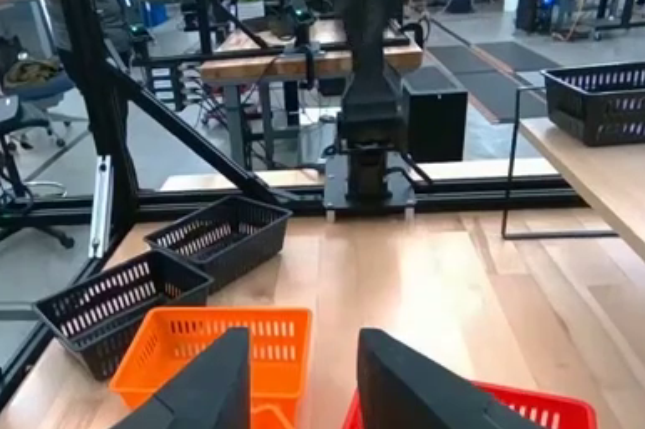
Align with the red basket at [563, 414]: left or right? right
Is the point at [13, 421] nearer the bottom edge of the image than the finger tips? yes
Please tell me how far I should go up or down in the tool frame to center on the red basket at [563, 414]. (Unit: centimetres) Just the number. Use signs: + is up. -16.7
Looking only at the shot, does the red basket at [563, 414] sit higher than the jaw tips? no
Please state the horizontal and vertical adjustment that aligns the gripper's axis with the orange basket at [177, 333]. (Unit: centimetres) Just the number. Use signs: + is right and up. [-8.2, -18.6]
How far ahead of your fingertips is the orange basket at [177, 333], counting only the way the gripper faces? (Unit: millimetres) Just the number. 360
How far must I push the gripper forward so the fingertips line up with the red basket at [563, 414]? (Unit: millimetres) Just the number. 206
